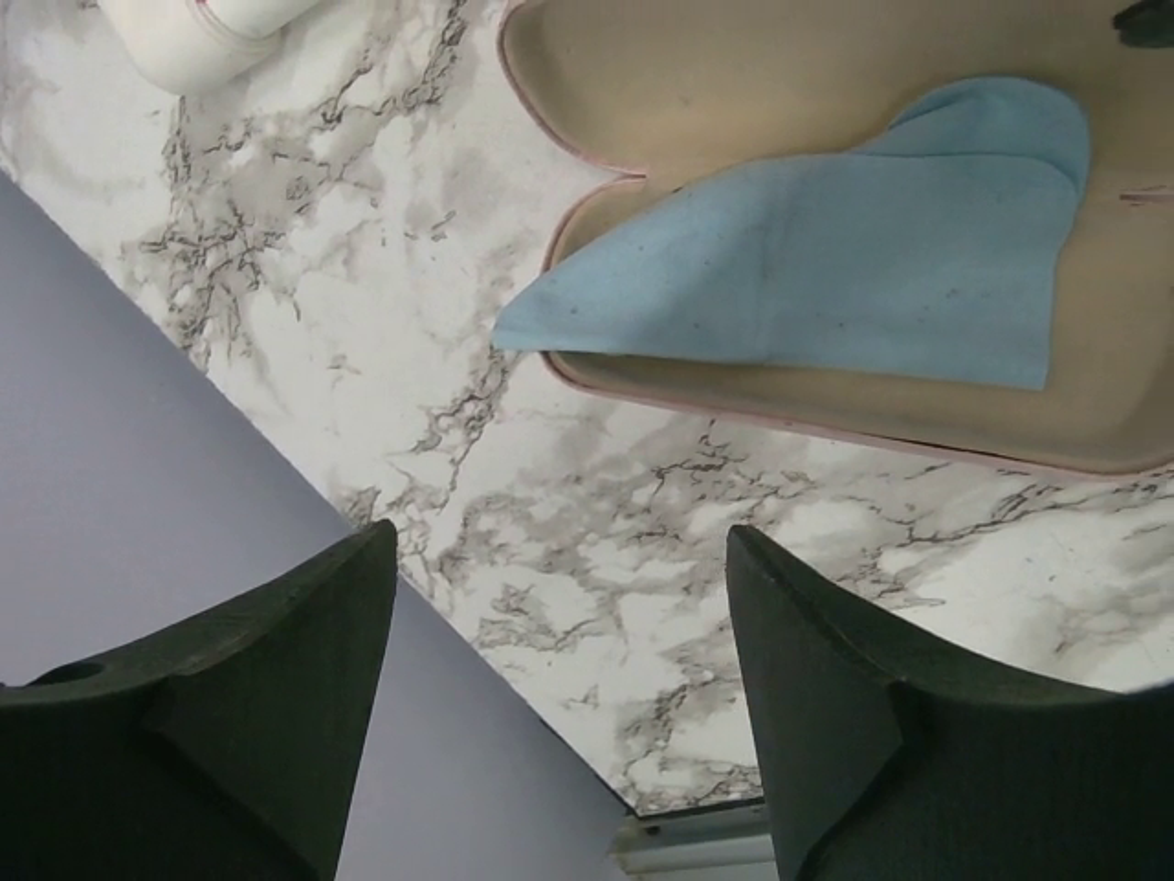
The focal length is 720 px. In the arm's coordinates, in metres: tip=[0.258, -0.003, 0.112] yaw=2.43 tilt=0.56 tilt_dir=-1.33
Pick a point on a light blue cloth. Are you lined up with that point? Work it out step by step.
Light blue cloth: pixel (899, 256)
Spot straight below the gripper: (668, 413)
Offset right in the picture: about 0.047 m
Offset up in the picture: about 0.043 m
Picture right, in the arm's axes = (cos(yaw), sin(yaw)) = (cos(2.43), sin(2.43)) = (-0.757, 0.653)
Picture up, in the arm's axes = (-sin(yaw), cos(yaw)) = (-0.653, -0.757)
Move = offset right * picture right + offset up * picture up = 0.047 * (-0.757, 0.653) + 0.043 * (-0.653, -0.757) = (-0.064, -0.002) m
New position = tip + move = (0.258, -0.003) + (-0.064, -0.002) = (0.194, -0.005) m
Length of the move = sqrt((-0.064)^2 + (-0.002)^2) = 0.064 m
Lined up (within 0.02 m)? 0.064 >= 0.02, so no
